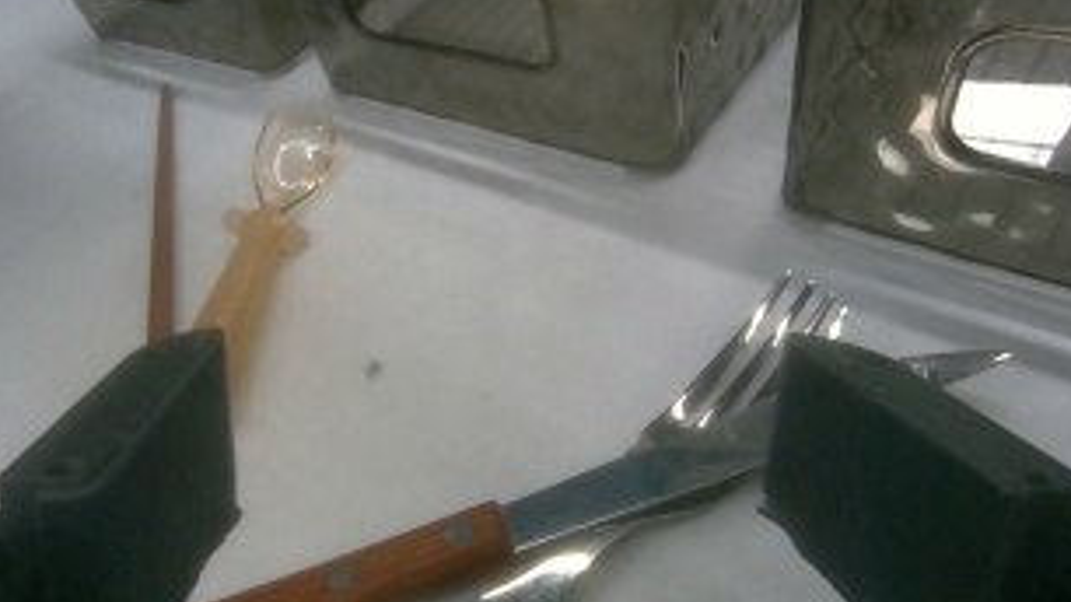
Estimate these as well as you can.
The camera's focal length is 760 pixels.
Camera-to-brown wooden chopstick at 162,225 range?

Maybe 11.0 inches.

